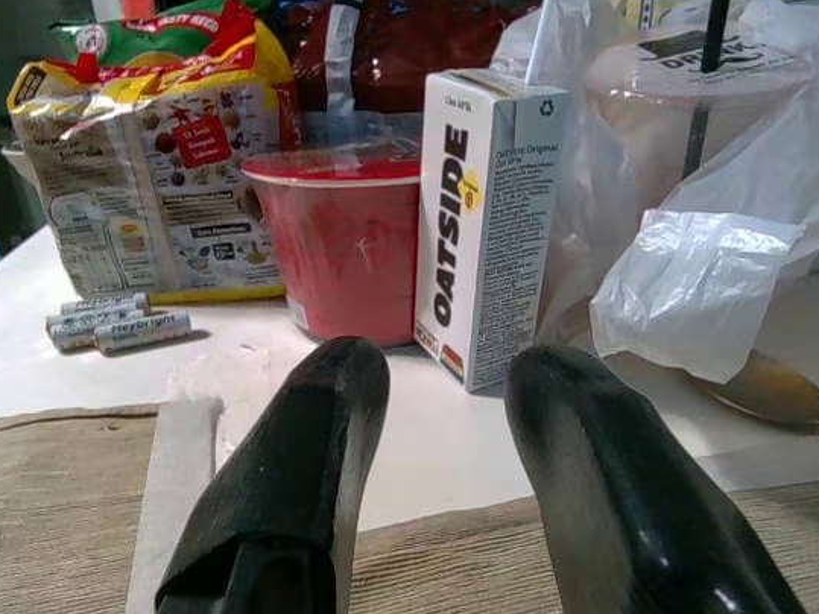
Of the red plastic tub and the printed snack bag, the camera is farther from the printed snack bag.
The estimate for the length of the tall white Oatside carton is 4.9 inches.
In camera coordinates, the dark straw has a depth of 8.3 inches.
The tall white Oatside carton appears at a camera distance of 8.8 inches.
A straight line from the tall white Oatside carton to the printed snack bag would be 8.2 inches long.
